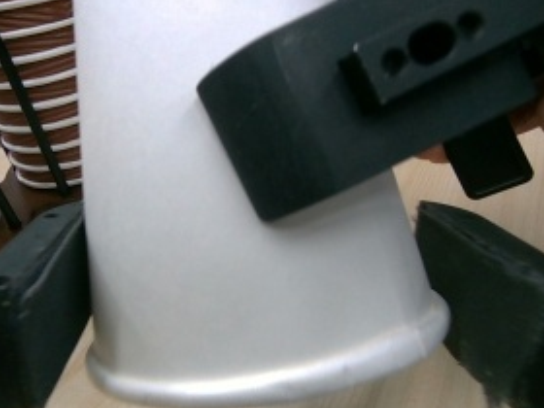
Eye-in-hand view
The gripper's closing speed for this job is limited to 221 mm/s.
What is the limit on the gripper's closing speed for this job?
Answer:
221 mm/s
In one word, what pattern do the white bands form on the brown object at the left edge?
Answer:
Stripes
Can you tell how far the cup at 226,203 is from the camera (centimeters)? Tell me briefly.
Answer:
7.9 cm.
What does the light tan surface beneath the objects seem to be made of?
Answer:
Wood or wood laminate
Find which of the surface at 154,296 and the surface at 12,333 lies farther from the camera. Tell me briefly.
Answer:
The surface at 154,296 is further away.
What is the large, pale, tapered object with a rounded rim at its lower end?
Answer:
An upside-down cup
